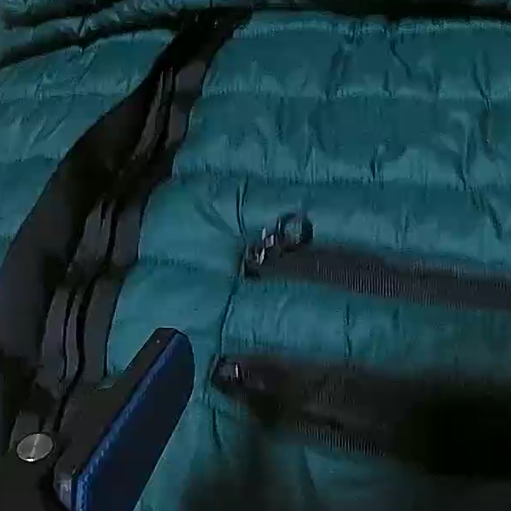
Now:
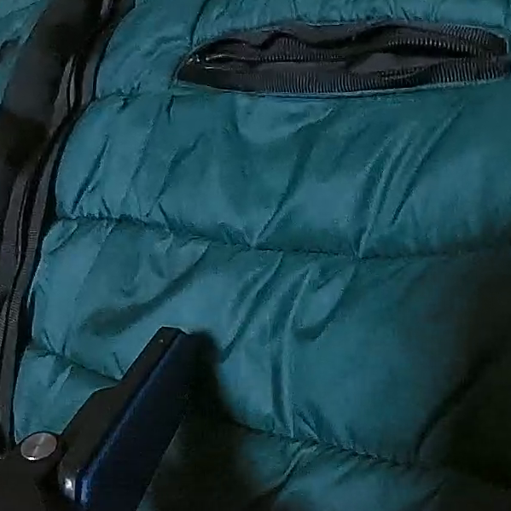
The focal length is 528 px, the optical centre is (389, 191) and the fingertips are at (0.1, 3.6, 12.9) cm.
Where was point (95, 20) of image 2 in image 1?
[83, 244]
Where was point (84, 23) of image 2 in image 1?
[69, 247]
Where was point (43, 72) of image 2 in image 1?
[30, 301]
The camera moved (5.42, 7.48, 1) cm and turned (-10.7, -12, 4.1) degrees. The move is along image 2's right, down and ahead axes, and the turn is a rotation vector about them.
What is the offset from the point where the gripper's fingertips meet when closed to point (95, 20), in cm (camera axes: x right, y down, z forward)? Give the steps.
In image 1: (83, 244)
Lens distortion: too large to triangulate
Depth ≈ 21.6 cm
Right of the camera ≈ -14.2 cm
Down from the camera ≈ -8.2 cm
Offset = (right, down, depth) - fingertips = (-14.2, -8.2, 21.6) - (0.1, 3.6, 12.9) = (-14.3, -11.8, 8.7) cm
Between the fingers? no
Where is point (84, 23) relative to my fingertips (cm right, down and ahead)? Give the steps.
In image 1: (69, 247)
Lens distortion: too large to triangulate
Depth ≈ 21.7 cm
Right of the camera ≈ -14.9 cm
Down from the camera ≈ -8.2 cm
Offset = (right, down, depth) - fingertips = (-14.9, -8.2, 21.7) - (0.1, 3.6, 12.9) = (-15.0, -11.8, 8.8) cm
Between the fingers? no
